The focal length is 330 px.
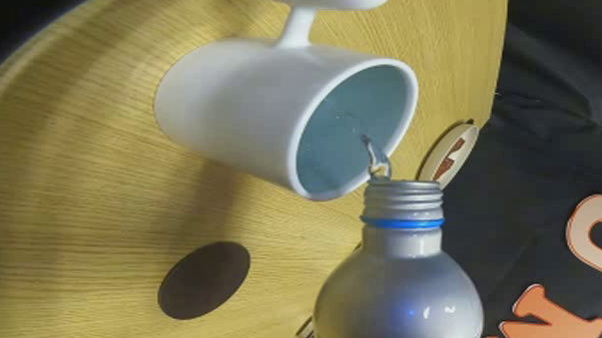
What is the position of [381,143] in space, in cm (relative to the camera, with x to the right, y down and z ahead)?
(3.5, -1.4, 14.5)

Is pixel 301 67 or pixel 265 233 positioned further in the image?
pixel 265 233

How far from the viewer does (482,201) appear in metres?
0.744

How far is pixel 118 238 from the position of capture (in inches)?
6.57

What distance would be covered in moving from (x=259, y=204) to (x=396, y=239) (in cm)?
18.0

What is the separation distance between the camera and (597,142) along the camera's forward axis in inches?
24.81

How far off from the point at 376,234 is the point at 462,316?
0.040 metres

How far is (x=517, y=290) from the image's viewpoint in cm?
61.0

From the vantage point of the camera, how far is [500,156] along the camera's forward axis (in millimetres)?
772

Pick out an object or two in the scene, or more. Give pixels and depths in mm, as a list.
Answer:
- dark round coaster [204, 278]: 252 mm
- small oval wooden tag [448, 154]: 555 mm

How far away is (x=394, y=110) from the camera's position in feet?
0.454

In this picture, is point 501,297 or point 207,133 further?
point 501,297

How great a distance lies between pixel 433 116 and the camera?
44.6 centimetres

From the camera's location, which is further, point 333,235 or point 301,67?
point 333,235

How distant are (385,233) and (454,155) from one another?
0.587 metres

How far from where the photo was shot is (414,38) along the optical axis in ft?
0.935

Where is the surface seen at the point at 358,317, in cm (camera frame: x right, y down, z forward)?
(1.6, 4.9, 8.5)

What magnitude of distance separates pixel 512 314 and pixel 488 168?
0.453m
